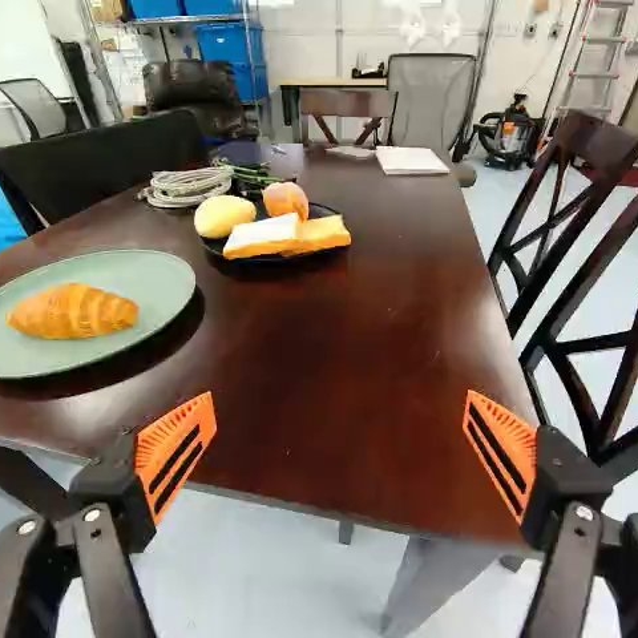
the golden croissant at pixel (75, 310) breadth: 6 cm
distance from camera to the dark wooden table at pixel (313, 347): 34 cm
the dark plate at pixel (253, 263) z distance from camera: 47 cm
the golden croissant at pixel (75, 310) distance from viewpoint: 33 cm
